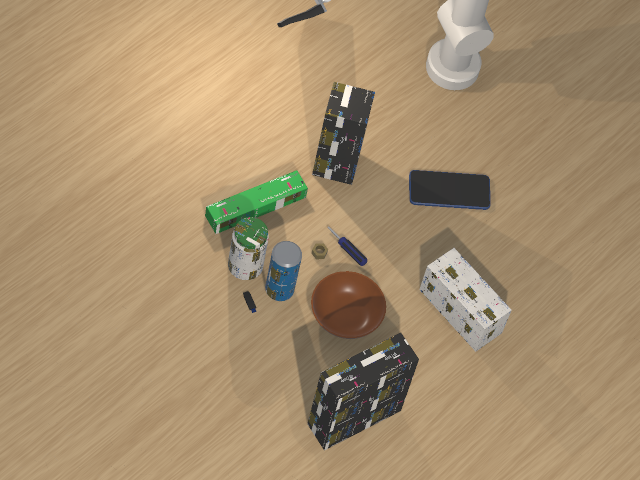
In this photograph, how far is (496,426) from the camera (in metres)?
3.720

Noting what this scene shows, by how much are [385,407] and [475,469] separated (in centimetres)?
19.3

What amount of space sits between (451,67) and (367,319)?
0.557 meters

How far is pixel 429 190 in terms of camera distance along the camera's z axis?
3.937 meters

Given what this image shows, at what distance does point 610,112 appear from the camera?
13.395 ft

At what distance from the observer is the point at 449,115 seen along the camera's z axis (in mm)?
4036

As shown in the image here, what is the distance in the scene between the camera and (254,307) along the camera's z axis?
12.388 ft

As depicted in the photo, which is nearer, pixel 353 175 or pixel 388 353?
pixel 388 353

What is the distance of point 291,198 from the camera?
387.9cm

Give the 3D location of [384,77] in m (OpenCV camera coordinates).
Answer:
(0.124, -0.312, 4.062)

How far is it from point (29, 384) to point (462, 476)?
0.765m

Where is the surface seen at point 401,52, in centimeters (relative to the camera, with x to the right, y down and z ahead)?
(15.8, -36.3, 409.6)

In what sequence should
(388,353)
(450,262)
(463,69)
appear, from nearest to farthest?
(388,353)
(450,262)
(463,69)

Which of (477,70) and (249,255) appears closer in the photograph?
(249,255)

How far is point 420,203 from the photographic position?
392.2 centimetres

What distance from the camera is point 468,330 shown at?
376.6cm

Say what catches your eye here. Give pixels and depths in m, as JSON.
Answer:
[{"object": "phone", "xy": [449, 189], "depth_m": 3.943}]

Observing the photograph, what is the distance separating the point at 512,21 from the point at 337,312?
75.7cm
